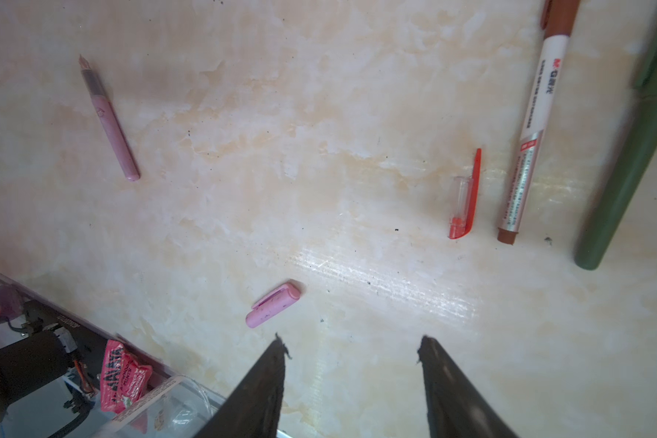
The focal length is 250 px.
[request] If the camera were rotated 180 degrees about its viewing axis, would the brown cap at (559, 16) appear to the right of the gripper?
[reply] no
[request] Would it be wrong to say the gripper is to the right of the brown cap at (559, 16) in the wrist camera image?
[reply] yes
